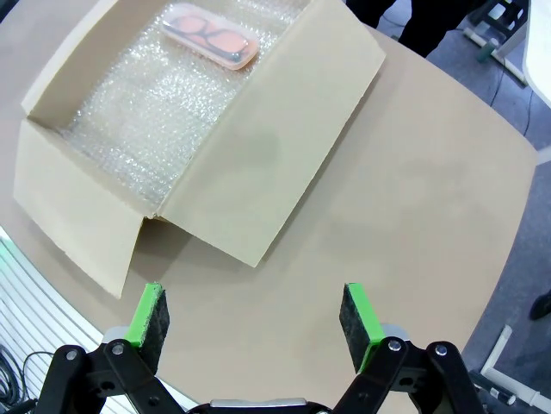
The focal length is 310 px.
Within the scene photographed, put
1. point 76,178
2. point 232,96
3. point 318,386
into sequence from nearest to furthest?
point 76,178, point 318,386, point 232,96

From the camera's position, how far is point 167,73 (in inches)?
15.66

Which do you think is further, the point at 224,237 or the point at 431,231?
the point at 431,231

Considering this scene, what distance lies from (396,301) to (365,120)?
24.0 centimetres

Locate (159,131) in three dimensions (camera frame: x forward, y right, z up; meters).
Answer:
(0.387, -0.155, 0.109)

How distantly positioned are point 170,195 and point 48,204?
18.1 cm

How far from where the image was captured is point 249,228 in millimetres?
334

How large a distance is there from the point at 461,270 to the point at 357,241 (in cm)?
15.8

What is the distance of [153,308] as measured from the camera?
0.359 feet

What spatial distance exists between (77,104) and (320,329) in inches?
18.18

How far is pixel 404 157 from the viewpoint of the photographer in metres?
0.39

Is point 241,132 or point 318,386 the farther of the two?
point 318,386

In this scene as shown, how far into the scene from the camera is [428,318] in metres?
0.36

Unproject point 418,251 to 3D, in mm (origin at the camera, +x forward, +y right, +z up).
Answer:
(371, 184, -49)

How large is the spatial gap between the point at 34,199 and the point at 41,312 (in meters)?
0.34

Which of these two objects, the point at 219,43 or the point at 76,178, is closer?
the point at 76,178

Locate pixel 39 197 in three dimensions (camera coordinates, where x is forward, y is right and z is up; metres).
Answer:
(0.316, -0.302, 0.019)

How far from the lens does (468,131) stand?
1.278 feet

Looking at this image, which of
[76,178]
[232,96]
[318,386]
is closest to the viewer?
[76,178]

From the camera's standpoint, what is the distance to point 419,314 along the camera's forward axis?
36.1 centimetres

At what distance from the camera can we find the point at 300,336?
1.188 ft

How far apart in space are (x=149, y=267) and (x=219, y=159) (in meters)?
0.18

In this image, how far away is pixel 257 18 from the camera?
1.312ft
